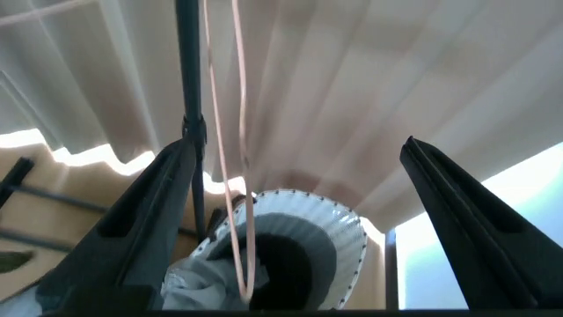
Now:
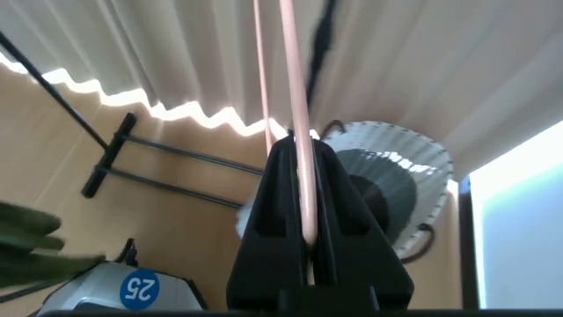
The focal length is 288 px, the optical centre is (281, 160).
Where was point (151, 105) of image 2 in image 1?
[52, 148]
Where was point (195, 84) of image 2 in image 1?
[101, 130]
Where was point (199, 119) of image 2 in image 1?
[113, 165]
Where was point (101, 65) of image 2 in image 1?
out of view
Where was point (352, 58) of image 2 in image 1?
[272, 117]
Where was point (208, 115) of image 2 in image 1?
[124, 161]
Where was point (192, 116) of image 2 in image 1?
[105, 161]
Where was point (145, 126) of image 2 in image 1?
[45, 172]
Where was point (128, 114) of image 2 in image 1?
[21, 160]
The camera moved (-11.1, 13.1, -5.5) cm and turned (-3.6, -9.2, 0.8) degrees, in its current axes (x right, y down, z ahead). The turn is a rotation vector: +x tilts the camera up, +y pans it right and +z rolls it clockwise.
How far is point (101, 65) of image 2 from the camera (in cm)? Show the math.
In image 1: out of view, so can't triangulate
Depth ~ 105.7 cm
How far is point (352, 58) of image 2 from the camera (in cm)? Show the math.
In image 1: (272, 117)
Lens distortion: small
With the camera's turn undone = (272, 117) rotated by (3.6, 9.2, -0.8) degrees = (318, 98)
Shift in y = 98 - 58 = 40 px
Pixels from centre = 98 - 160 = -62 px
Depth = (focal length * move down - pixels from centre * move ahead) / shift = (288 * 13.1 - (-62) * (-5.5)) / 40 = (3772.8 - 341) / 40 = 3431.8 / 40 = 85.8 cm
